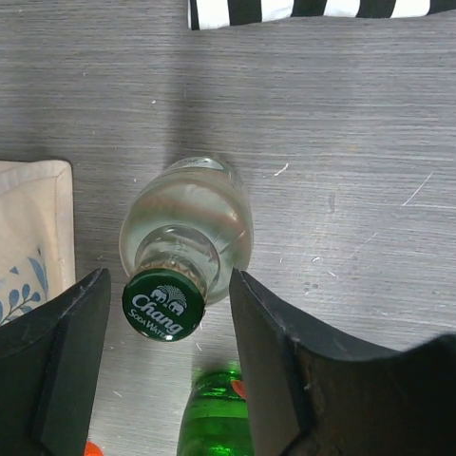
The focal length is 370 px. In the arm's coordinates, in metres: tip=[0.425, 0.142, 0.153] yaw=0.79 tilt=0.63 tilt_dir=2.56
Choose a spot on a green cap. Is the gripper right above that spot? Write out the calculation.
Green cap: pixel (163, 305)
Spot straight below the gripper: (168, 276)
Offset right in the image ~ 0.004 m
Offset up in the image ~ 0.002 m
Image right, in the arm's axes = (cos(yaw), sin(yaw)) = (cos(0.79), sin(0.79)) = (0.704, 0.710)
Image up, in the arm's axes = (-sin(yaw), cos(yaw)) = (-0.710, 0.704)
Move = offset right * image right + offset up * image up = 0.004 * (0.704, 0.710) + 0.002 * (-0.710, 0.704) = (0.001, 0.004) m
Target = tip + move = (0.425, 0.142) + (0.001, 0.004) = (0.426, 0.146) m
Length of the move = sqrt(0.001**2 + 0.004**2) = 0.004 m
Lined up (within 0.02 m)? 0.004 < 0.02, so yes
